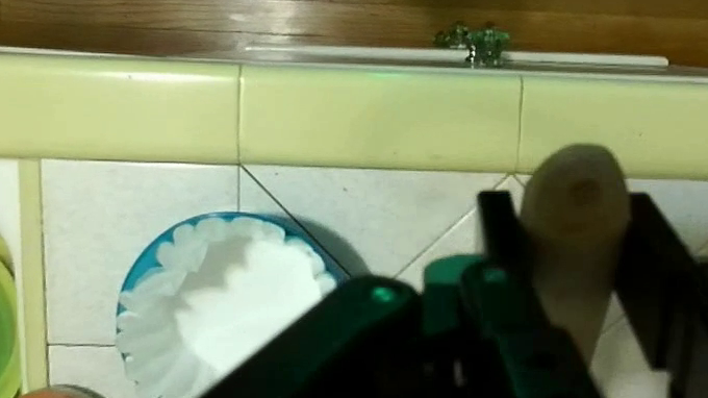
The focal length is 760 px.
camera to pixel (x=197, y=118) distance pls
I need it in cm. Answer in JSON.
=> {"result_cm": 42.1}
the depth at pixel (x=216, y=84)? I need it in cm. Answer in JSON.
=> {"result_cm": 41.6}
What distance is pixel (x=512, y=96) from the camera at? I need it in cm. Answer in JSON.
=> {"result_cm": 40.9}
